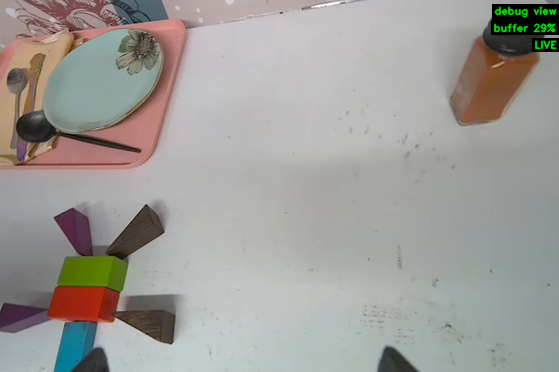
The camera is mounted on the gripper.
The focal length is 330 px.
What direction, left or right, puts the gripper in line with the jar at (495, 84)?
Right.

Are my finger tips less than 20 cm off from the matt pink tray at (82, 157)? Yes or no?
No.

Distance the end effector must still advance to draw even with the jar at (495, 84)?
24.7 cm.

